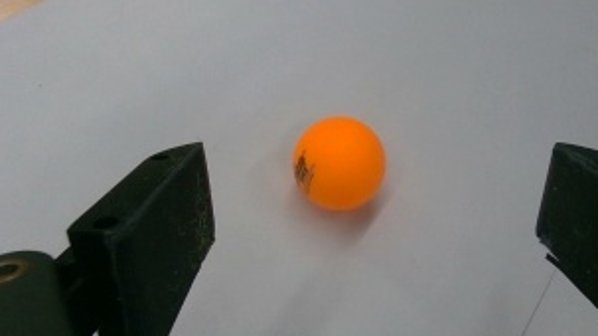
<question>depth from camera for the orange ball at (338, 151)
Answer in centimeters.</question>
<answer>The depth is 16.8 centimeters.</answer>
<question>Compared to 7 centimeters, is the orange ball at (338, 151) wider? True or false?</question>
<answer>false</answer>
